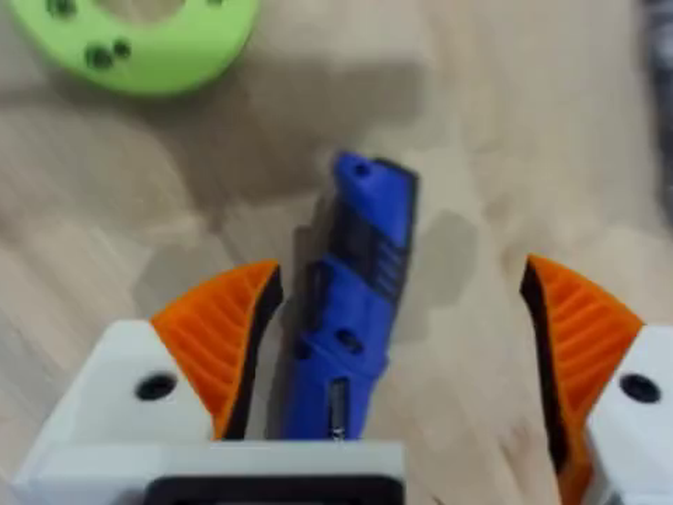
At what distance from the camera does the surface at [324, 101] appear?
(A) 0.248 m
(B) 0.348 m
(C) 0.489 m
A
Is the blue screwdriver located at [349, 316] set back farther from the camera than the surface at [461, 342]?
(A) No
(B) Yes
A
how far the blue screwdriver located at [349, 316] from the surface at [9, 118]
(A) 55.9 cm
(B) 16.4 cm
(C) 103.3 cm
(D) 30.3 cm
B
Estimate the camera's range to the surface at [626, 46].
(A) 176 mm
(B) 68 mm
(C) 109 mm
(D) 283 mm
D
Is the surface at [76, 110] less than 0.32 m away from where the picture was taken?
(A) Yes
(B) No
A
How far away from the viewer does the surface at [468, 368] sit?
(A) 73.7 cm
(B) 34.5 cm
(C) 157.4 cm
B
